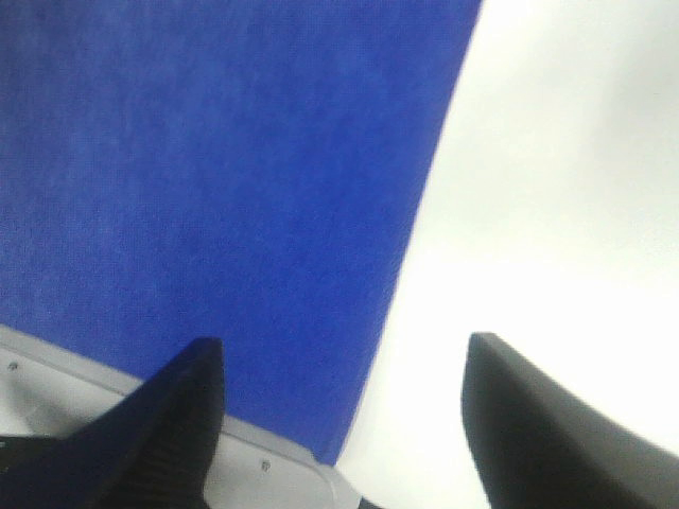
Please verify whether the lens is less than 50 cm from the pale grey rail located at (x=64, y=388). -> Yes
Which object, pixel (x=517, y=378) or pixel (x=157, y=297), has more distance to the camera? -> Pixel (x=157, y=297)
How much farther from the camera is the towel located at (x=213, y=179) than pixel (x=627, y=111)? -> 3.7 cm
